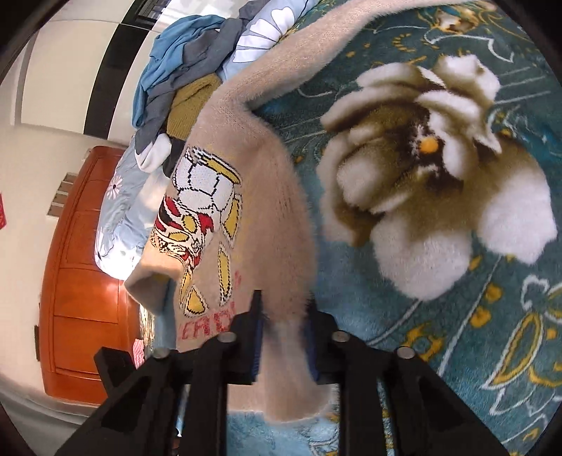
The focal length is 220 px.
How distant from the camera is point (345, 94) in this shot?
13.5cm

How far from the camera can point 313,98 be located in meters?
0.166

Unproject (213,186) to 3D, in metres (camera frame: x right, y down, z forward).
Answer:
(-0.072, -0.059, 0.221)

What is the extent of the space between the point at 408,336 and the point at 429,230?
51 mm

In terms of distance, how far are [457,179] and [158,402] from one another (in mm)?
149

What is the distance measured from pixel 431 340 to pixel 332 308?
6.1cm

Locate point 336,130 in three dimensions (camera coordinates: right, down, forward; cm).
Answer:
(4.1, -8.1, 13.9)

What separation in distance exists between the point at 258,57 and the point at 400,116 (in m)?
0.323

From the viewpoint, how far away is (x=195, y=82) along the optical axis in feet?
0.953

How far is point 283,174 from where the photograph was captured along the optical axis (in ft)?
0.493

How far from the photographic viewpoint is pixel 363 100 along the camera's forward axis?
0.121 meters

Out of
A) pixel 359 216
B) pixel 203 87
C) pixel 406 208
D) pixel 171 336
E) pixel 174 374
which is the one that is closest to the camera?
pixel 174 374

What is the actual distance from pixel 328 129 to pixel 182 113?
346 millimetres

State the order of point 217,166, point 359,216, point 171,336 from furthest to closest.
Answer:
point 171,336 > point 217,166 > point 359,216

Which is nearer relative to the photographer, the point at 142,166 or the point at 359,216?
the point at 359,216

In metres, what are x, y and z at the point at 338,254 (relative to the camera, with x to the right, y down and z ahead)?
(0.034, 0.008, 0.124)

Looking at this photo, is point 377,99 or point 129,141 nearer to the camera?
point 377,99

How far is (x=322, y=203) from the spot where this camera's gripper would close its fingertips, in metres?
0.068

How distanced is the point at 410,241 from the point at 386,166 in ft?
0.147

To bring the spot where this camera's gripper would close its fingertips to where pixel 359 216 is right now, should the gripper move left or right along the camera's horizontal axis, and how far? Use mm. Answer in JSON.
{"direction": "right", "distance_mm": 44}

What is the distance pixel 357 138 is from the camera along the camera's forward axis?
0.406 ft

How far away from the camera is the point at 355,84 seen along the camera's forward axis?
0.420 ft

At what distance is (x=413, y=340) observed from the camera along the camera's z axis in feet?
0.261

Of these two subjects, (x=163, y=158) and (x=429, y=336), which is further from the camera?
(x=163, y=158)

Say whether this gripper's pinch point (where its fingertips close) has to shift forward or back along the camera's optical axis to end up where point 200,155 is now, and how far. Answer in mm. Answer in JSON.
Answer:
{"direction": "forward", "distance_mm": 72}

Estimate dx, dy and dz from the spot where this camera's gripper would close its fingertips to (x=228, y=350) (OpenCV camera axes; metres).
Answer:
(-0.021, 0.006, -0.055)

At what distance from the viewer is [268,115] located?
22.4 centimetres
